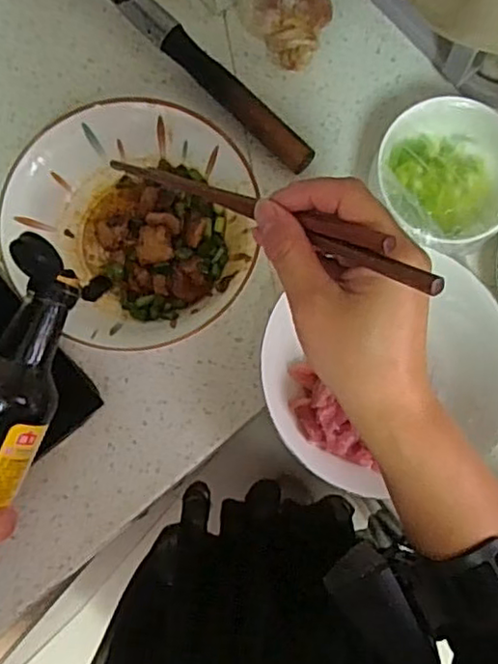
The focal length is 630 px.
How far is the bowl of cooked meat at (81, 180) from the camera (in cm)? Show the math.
Edge pixels: (0, 223), (251, 223)
Real size: about 18.5 cm
Size in the image = 251 - 0 = 251 px
Distance = focal length * real size / size in the image = 630 * 18.5 / 251 = 46.4 cm
